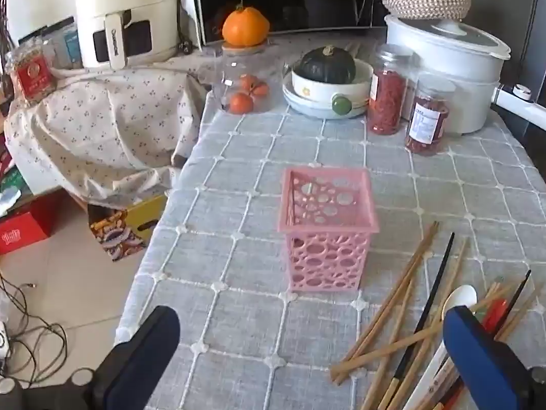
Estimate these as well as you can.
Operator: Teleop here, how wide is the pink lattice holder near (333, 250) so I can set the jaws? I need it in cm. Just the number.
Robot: 7.5
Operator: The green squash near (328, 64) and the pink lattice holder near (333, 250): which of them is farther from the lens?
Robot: green squash
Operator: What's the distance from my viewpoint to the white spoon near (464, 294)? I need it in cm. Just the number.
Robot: 28.3
